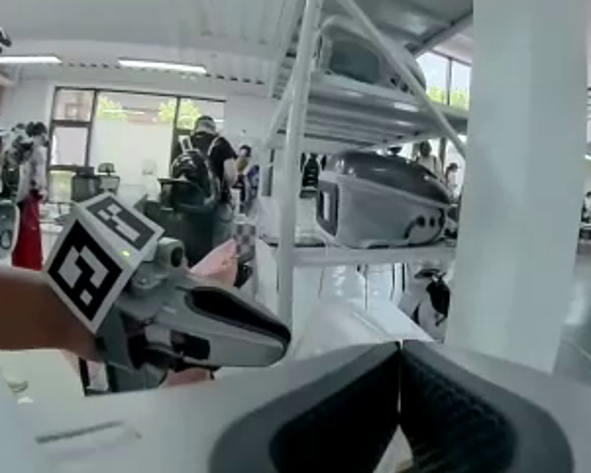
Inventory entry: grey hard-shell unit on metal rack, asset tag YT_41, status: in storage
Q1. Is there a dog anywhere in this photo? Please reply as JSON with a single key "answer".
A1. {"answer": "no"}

Q2. Distance from the surface at x=519, y=28 to the white pillar at x=540, y=99? (Unit: metres)
A2. 0.185 meters

Q3. Give me the depth of the surface at x=213, y=222. (Unit: metres)
A3. 2.032 meters

Q4. In this picture, how far from the camera is the white pillar at x=540, y=99? (Unit: metres)
A4. 0.478 meters

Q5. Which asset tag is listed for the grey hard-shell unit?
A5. The asset tag listed is YT_41.

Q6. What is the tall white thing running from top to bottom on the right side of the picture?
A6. It is a white pillar.

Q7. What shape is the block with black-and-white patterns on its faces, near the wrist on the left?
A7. A cube

